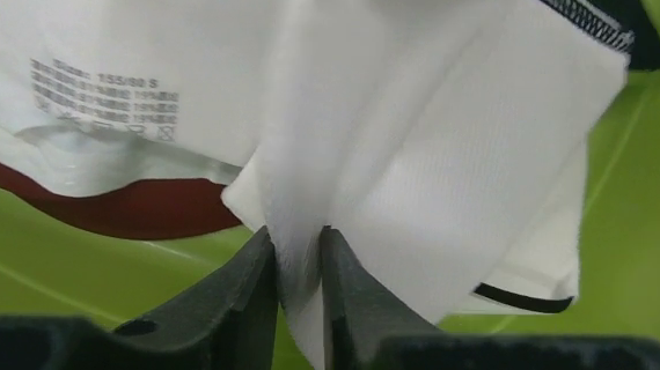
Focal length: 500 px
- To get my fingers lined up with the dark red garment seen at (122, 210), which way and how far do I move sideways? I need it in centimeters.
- Estimate: 7.2cm to the left.
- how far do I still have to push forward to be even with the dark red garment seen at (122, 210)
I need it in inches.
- Something like 1.3in.
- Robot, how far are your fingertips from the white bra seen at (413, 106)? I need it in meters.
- roughly 0.051m
